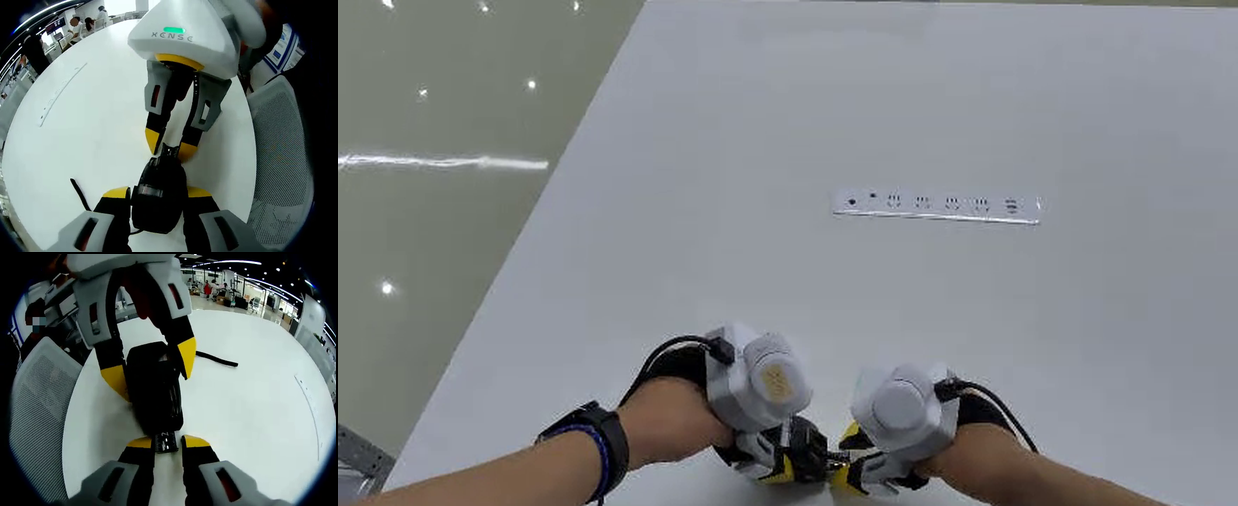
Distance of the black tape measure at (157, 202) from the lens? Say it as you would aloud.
Seven centimetres.
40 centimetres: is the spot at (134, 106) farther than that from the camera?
No.
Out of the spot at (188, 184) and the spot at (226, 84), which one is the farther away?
The spot at (188, 184).
